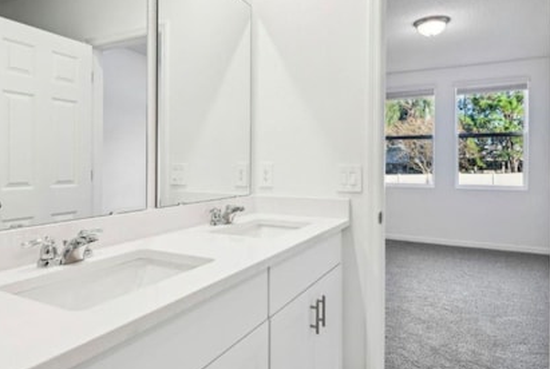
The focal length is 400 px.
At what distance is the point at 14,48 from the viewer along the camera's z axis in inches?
44.2

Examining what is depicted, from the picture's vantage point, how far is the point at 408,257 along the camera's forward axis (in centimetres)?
475

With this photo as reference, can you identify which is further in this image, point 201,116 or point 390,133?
point 390,133

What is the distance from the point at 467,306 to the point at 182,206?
8.22 feet

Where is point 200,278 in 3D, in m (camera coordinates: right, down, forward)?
(-0.18, 0.23, 0.97)

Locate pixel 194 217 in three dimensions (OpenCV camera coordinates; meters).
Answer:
(-0.36, 0.14, 1.77)

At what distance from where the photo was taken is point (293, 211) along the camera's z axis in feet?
6.71

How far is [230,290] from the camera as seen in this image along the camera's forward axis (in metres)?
1.05

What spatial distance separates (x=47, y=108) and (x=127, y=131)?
1.00 feet

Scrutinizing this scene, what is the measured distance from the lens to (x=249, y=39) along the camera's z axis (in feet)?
6.98

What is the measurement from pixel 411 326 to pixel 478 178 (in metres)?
3.25

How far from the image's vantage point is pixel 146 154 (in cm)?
157

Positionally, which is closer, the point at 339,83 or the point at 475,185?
the point at 339,83

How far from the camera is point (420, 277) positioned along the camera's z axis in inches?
154

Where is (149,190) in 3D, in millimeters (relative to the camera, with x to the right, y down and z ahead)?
(-493, 22, 1569)

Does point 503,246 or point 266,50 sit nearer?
point 266,50

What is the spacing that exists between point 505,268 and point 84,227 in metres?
4.34

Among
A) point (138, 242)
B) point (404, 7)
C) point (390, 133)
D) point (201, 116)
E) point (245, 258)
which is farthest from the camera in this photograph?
point (390, 133)

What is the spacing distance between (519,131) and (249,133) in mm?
4333

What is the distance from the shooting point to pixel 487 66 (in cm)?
502

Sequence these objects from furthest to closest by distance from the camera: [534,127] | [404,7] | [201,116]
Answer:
[534,127] > [404,7] > [201,116]

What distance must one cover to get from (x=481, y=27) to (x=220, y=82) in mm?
3065

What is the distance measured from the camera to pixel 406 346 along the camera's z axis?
96.5 inches
